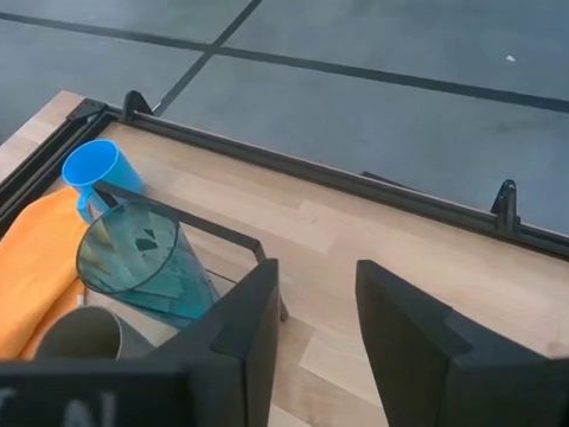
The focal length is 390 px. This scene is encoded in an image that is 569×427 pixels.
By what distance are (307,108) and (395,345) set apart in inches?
77.58

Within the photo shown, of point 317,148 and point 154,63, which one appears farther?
point 154,63

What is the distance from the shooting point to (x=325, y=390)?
1.379 ft

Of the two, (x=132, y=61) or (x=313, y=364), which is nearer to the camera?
(x=313, y=364)

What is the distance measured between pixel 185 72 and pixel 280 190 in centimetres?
196.8

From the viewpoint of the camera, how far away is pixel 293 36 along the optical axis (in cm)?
235.3

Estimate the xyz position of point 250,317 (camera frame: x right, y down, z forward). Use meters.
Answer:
(-0.006, 0.019, 0.069)

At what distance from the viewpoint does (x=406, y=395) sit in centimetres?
7.5

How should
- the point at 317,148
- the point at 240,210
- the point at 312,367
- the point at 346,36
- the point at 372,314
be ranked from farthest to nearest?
1. the point at 346,36
2. the point at 317,148
3. the point at 240,210
4. the point at 312,367
5. the point at 372,314

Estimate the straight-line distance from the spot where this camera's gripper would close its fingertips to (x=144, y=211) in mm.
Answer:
284

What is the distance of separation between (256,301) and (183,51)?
8.646ft

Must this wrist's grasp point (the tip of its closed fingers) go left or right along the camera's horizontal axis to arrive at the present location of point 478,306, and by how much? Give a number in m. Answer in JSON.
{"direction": "right", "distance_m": 0.211}

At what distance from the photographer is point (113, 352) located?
37.1cm

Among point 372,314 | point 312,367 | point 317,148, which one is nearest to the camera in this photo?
point 372,314

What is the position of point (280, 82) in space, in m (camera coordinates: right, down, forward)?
(-0.023, -0.719, 2.122)

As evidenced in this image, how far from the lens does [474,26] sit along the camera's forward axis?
2098mm

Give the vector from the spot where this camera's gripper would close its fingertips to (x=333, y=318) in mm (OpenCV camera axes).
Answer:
(47, 107, 354)

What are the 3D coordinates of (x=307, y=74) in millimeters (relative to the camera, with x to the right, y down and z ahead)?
(127, -765, 2121)

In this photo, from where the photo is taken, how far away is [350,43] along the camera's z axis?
220.7 centimetres

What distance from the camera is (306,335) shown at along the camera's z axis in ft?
1.503

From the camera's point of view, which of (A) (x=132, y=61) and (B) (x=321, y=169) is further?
(A) (x=132, y=61)

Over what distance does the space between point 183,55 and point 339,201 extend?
2200 mm

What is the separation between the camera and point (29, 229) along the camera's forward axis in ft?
2.027

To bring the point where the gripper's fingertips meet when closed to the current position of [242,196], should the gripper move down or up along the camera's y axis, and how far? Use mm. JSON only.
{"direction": "up", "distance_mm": 45}

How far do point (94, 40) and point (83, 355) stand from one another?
289.9 centimetres

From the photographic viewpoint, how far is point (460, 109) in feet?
5.829

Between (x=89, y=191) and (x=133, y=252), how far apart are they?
23.1 cm
